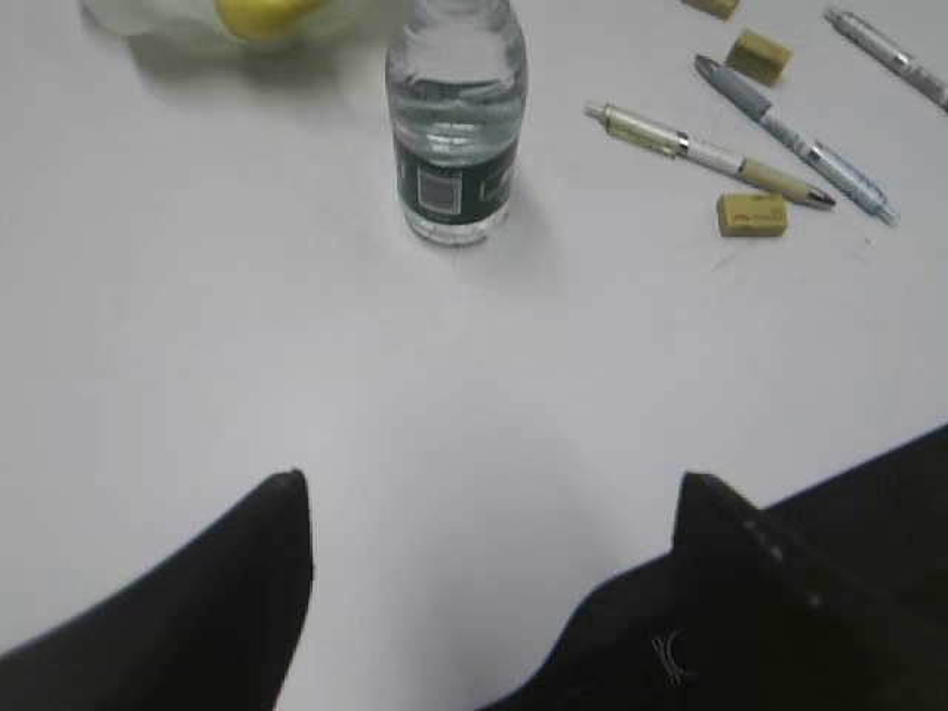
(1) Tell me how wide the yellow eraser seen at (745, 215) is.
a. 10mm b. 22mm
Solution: b
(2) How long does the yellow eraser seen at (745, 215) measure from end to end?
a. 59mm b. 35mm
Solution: b
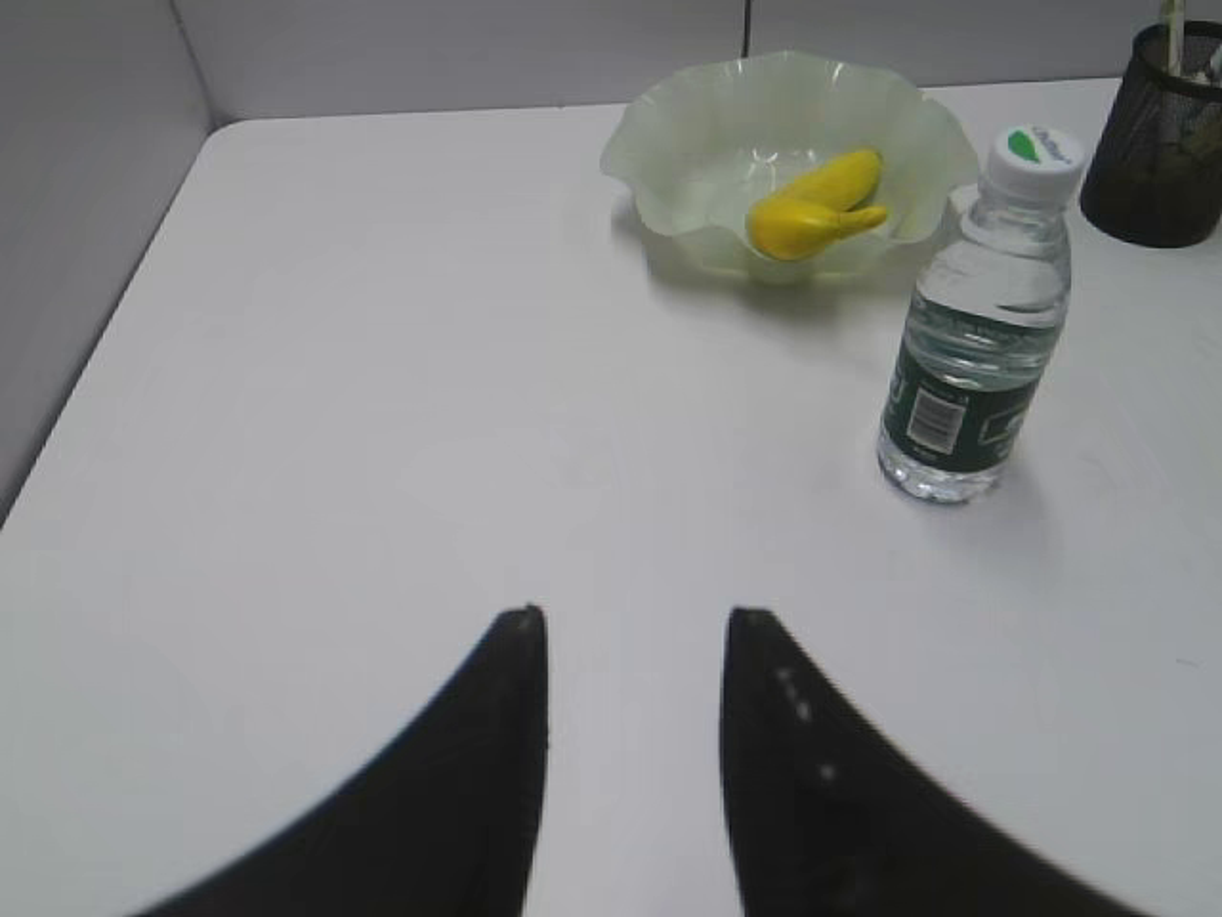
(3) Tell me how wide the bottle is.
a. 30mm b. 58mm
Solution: b
